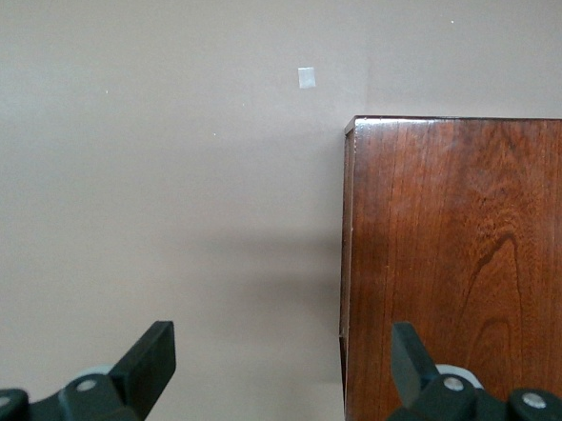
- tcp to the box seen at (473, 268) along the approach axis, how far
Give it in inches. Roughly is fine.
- Still 8 in.
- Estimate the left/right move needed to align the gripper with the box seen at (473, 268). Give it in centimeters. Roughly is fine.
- 18 cm right, roughly.
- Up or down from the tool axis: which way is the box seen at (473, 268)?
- Move the gripper down.
